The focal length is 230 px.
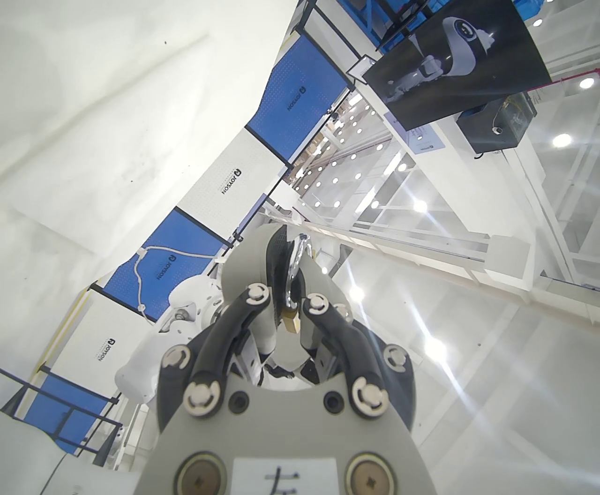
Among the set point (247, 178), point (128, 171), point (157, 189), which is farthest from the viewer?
point (247, 178)

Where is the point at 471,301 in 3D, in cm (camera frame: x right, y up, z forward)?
(406.5, -121.4, 487.6)

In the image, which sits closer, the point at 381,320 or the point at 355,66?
the point at 355,66

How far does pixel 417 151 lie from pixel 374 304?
14.700 feet

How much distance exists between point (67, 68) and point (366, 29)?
3.306 metres

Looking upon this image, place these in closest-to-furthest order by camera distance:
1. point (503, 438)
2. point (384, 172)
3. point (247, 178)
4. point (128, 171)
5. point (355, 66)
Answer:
point (128, 171) → point (355, 66) → point (247, 178) → point (503, 438) → point (384, 172)

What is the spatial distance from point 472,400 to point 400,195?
5.107m

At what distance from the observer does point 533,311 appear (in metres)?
4.037

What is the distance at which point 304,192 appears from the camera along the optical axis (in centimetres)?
822.7

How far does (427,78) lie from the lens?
1.883 meters

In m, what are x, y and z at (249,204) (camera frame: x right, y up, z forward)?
(-0.589, 0.603, 3.133)

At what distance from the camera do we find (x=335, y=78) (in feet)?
10.153

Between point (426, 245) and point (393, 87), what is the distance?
4.447 metres

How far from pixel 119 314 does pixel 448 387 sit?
6591 millimetres

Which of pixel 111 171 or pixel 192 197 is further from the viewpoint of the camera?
pixel 192 197

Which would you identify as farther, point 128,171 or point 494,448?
point 494,448

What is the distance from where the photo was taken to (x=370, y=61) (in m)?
2.263

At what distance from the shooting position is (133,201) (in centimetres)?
31.2

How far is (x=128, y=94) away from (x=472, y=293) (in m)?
6.463

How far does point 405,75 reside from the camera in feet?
6.544

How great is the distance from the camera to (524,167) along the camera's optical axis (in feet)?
9.805

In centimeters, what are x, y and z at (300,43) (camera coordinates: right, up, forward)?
(12.5, 275.8, 289.9)

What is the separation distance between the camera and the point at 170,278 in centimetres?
315.0
